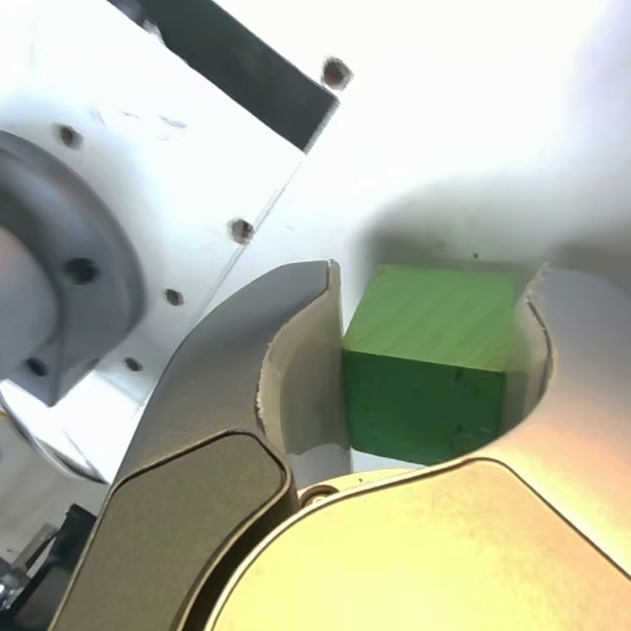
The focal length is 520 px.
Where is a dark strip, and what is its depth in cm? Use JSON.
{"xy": [251, 72], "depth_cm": 14.8}
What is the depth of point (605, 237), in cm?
14.4
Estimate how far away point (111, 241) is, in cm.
19.5
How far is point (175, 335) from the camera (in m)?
0.228
